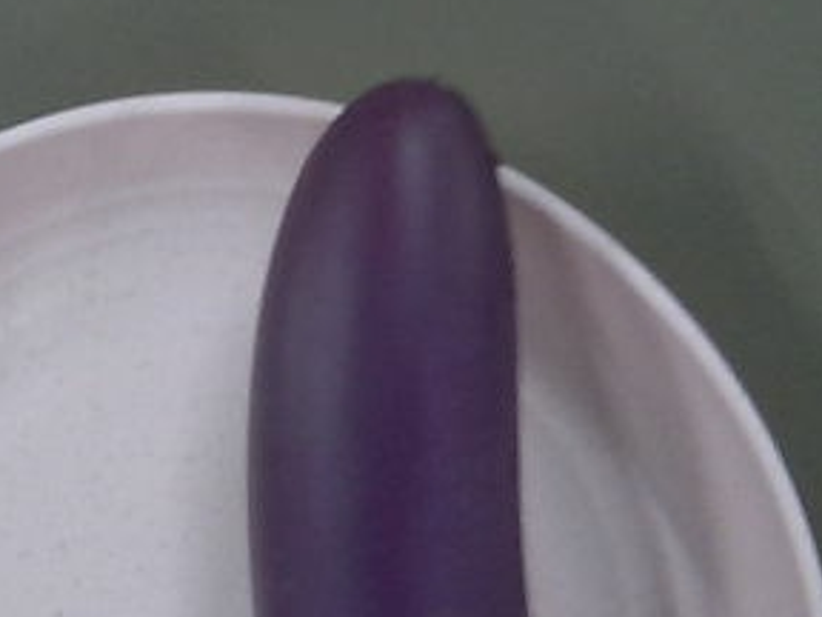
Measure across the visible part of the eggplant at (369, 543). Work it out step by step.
Real span ≈ 4.2 cm
Edge pixels: (252, 556), (518, 527)
Span in pixels = √((518 − 252)² + (556 − 527)²) = 268 px
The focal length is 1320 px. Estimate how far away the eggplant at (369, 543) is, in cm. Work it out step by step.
Depth = focal length × real span / span in pixels = 1320 × 4.2 / 268 = 20.7 cm
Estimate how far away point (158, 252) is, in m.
0.23
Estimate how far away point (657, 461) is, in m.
0.22
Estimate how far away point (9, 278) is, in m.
0.23
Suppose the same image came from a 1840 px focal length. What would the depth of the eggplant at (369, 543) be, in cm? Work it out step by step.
Depth = focal length × real span / span in pixels = 1840 × 4.2 / 268 = 28.8 cm
